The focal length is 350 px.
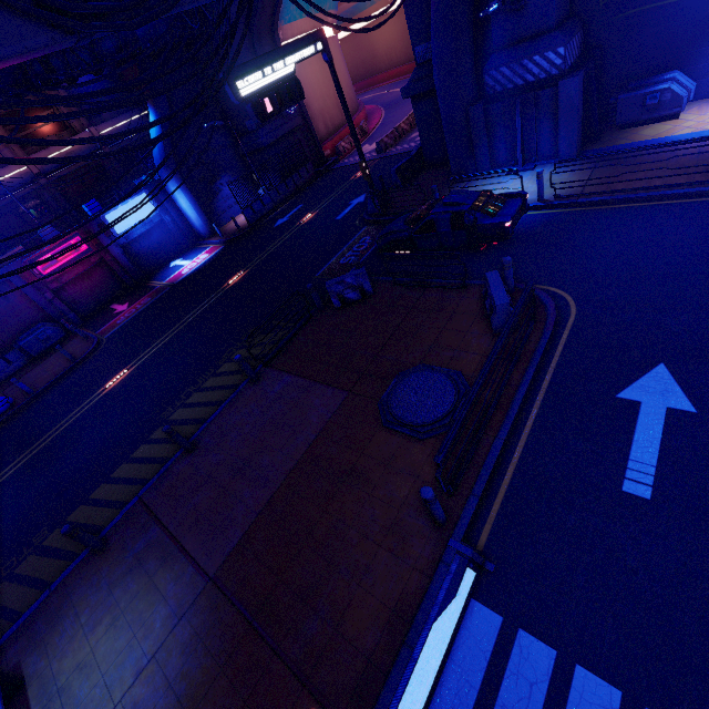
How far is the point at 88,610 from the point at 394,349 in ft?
30.0

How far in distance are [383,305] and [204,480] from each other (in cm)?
730

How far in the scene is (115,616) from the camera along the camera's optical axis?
7230mm

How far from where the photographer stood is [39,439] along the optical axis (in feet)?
47.1

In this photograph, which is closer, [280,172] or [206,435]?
[206,435]

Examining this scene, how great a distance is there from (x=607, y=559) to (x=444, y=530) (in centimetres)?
233

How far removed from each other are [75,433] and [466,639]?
1495cm

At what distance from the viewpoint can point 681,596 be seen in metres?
4.64

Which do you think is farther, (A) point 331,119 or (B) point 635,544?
(A) point 331,119

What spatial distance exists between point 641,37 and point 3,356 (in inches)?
1357

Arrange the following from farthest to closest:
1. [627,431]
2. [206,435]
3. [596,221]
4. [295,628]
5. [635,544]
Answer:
1. [596,221]
2. [206,435]
3. [627,431]
4. [295,628]
5. [635,544]

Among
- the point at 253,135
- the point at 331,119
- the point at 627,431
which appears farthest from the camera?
the point at 331,119

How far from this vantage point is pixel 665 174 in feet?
36.4

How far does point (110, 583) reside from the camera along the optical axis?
7.86 m

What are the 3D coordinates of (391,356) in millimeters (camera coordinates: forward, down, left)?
(9766, 46, -1022)

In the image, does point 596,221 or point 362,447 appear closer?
point 362,447

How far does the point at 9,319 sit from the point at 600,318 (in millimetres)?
29194

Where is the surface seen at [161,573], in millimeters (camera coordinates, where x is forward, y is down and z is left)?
(7559, 4665, 4122)

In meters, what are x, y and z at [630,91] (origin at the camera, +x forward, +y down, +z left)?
(13.51, -10.03, -10.53)

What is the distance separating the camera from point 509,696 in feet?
15.0

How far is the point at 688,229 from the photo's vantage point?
9289 millimetres

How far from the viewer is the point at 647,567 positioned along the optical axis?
4953 mm

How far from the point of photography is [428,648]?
509cm
